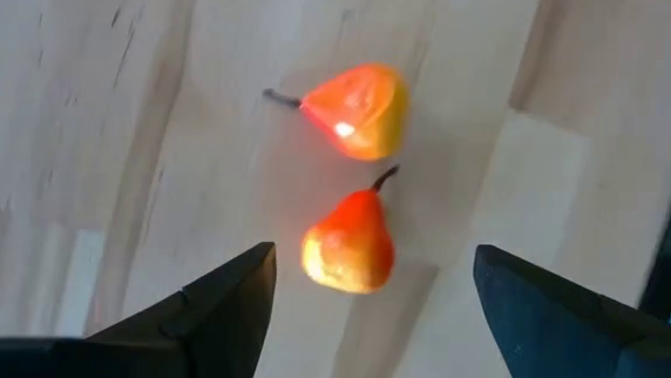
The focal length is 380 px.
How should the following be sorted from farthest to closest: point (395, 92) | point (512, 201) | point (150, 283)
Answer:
point (512, 201) > point (150, 283) > point (395, 92)

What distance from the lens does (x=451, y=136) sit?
0.493 feet

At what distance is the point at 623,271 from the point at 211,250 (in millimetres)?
180

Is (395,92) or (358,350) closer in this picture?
(395,92)

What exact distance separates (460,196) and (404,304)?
4.9 centimetres

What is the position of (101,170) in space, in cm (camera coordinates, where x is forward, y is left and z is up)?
(13.1, 8.1, 0.6)

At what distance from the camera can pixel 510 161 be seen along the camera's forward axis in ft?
0.510

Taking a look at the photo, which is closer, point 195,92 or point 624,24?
point 195,92

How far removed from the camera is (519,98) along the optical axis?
0.154m

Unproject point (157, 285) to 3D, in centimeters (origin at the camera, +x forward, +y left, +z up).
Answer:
(13.7, 6.5, -3.5)

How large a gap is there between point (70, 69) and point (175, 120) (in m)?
0.036

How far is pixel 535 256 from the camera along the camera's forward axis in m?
0.161

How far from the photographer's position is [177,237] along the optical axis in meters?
0.137

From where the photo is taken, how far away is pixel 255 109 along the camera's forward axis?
0.138m

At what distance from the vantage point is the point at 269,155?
0.140m

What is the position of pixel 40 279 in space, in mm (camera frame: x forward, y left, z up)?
(130, 102, -32)

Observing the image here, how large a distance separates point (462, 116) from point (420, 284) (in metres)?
0.069

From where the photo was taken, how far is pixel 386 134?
120 mm

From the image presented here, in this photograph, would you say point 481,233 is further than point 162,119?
Yes

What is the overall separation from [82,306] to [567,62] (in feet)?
0.686

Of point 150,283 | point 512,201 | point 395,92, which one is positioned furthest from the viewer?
point 512,201

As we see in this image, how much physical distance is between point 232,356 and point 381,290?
0.086 m

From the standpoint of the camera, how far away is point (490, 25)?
0.149 meters
